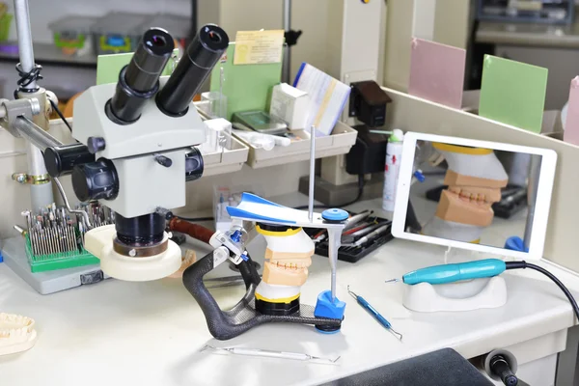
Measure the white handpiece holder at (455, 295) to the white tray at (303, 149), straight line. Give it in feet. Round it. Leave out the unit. 1
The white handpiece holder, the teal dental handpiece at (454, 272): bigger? teal dental handpiece
